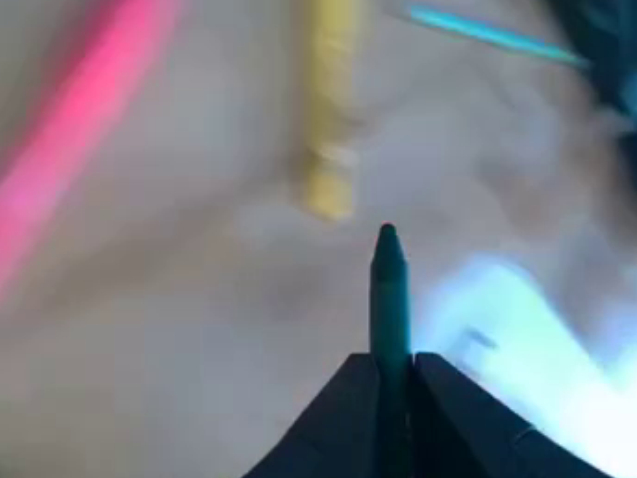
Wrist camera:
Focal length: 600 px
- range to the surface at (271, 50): 235 mm
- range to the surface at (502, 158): 315 mm
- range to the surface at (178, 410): 169 mm
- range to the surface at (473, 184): 291 mm
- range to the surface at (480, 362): 254 mm
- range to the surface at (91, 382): 157 mm
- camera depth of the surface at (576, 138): 377 mm
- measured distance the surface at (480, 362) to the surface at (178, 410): 139 mm
